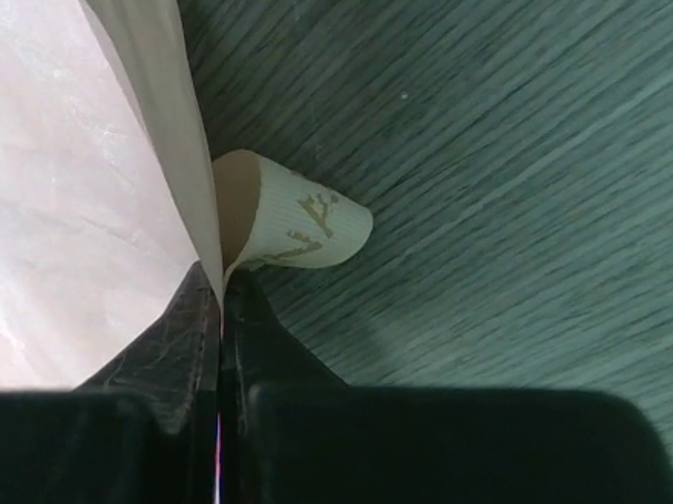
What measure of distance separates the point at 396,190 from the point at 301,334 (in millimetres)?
44

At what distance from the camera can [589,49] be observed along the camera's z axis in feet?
0.353

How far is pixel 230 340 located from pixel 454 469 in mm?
70

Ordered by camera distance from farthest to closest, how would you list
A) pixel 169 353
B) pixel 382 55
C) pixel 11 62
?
pixel 11 62 > pixel 382 55 > pixel 169 353

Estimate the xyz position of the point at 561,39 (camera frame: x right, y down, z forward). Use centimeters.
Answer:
(3.5, -3.4, 10.8)

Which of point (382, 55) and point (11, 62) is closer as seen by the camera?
point (382, 55)

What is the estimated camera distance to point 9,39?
13.7 centimetres

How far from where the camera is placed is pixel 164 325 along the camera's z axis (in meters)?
0.105

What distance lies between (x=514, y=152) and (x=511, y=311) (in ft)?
0.107

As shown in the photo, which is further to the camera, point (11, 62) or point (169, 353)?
point (11, 62)

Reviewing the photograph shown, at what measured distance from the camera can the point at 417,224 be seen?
131mm

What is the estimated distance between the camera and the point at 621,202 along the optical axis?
0.387ft

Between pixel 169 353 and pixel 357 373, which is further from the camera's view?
pixel 357 373

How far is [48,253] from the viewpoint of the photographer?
164 millimetres

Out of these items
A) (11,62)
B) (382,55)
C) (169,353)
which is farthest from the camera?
(11,62)

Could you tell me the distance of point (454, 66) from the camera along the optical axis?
11.4 centimetres

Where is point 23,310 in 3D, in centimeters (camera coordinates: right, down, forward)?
(-8.8, 1.7, 17.7)

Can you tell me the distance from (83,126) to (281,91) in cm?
5.0

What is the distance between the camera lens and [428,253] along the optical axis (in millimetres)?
133

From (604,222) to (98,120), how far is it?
10.3 centimetres

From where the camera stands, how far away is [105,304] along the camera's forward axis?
16.7cm

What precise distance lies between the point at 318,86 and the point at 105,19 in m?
0.043

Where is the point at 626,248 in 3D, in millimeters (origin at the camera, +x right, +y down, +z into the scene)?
(49, -1, 122)
